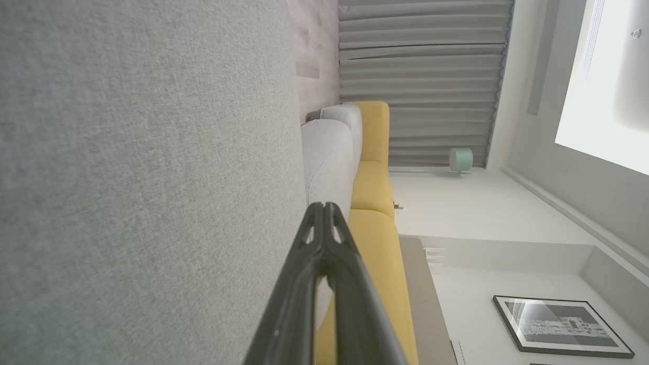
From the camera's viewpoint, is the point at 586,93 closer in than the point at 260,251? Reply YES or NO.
NO.

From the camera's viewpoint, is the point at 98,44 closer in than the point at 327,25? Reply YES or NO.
YES.

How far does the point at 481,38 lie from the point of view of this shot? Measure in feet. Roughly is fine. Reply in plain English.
Approximately 10 feet.

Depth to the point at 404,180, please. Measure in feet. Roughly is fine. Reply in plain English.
About 10 feet from the camera.

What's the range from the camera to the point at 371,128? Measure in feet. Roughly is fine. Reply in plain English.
It's roughly 9 feet from the lens.

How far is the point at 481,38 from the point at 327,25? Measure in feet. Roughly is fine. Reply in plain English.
~6 feet

